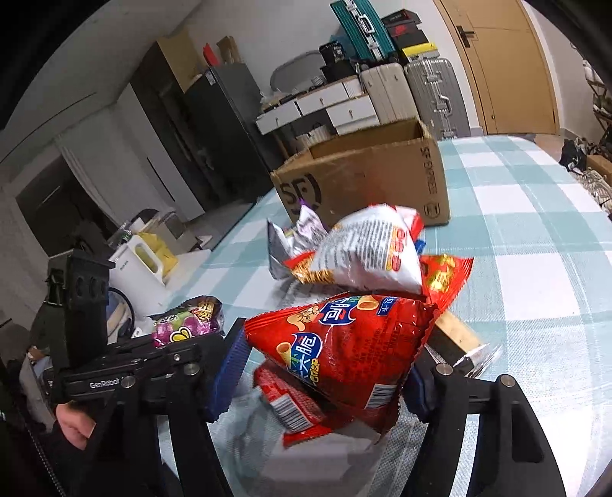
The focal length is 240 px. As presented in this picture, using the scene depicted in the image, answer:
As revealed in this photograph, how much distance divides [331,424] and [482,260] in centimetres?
20.4

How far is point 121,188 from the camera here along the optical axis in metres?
2.532

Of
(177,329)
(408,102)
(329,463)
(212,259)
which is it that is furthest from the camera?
(408,102)

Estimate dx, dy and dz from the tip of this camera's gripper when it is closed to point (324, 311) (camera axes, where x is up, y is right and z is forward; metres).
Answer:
(0.015, 0.002, -0.024)

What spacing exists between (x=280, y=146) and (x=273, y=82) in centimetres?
79.0

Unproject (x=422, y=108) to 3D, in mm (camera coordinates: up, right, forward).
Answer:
(1184, 801, 1359)

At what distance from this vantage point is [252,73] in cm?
195.6

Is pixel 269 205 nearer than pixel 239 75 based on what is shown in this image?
Yes

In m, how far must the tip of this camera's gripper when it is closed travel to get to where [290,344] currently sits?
0.031

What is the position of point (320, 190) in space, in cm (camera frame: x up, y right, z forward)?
(9.2, 0.4, 28.7)

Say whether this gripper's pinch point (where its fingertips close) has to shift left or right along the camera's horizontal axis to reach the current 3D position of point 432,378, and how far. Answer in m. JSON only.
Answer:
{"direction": "right", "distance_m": 0.042}

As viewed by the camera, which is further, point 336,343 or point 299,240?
point 299,240

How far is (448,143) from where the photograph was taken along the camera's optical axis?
46.4 centimetres

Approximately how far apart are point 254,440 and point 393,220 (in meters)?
0.212

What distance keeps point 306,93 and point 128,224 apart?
1.779 m

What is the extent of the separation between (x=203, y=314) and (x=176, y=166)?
350.1cm

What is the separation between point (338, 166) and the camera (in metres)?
0.255

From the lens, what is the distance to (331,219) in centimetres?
31.2

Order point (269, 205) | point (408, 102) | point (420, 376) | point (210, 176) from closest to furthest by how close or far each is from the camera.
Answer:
point (420, 376)
point (269, 205)
point (408, 102)
point (210, 176)

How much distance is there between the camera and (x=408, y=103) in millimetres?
1370

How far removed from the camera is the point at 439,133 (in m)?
1.430

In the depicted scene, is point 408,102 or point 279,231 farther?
point 408,102

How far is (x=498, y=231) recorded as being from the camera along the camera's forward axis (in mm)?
210

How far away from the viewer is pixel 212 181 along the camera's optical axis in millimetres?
2784

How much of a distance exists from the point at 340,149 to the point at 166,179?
362.6 centimetres

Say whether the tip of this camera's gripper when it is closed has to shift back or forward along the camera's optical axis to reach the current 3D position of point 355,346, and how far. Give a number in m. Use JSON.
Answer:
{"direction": "back", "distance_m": 0.042}

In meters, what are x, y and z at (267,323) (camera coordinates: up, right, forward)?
(-0.029, -0.024, 0.111)
